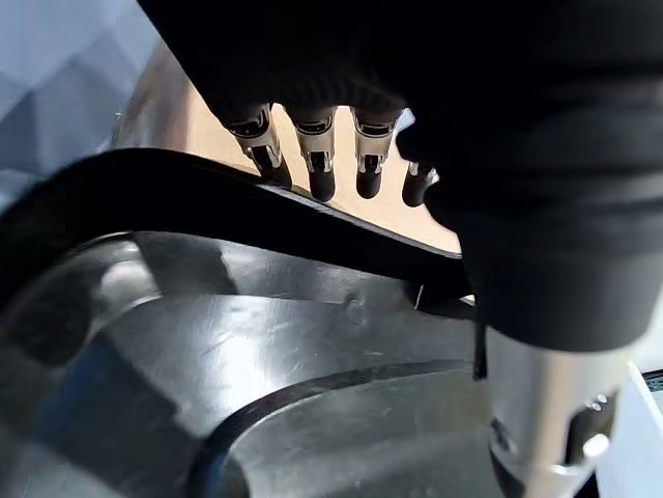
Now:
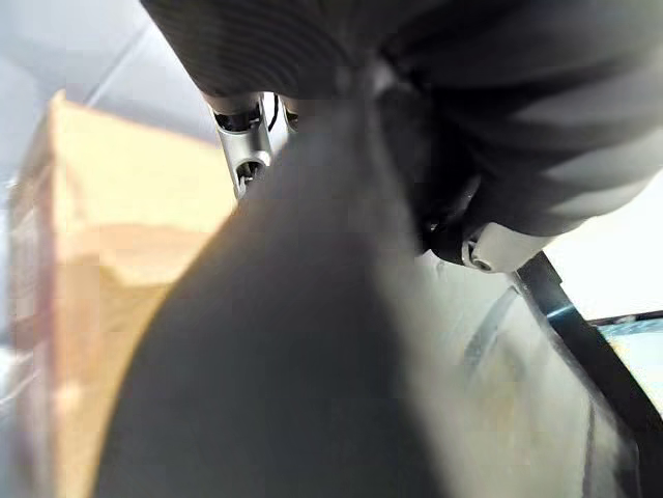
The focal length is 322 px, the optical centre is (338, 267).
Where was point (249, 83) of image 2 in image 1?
on the gripper
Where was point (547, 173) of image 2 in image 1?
on the gripper
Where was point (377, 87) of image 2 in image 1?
moved
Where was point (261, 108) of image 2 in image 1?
moved
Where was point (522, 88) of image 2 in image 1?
on the gripper
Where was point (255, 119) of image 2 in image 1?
on the gripper
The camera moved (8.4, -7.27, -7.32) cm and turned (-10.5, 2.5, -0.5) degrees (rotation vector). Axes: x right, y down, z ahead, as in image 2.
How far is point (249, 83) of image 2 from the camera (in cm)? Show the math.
Match in image 1: it moves with the camera, so can't triangulate
Depth ≈ 8.2 cm
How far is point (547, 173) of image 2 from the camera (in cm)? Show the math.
Match in image 1: it moves with the camera, so can't triangulate
Depth ≈ 6.0 cm
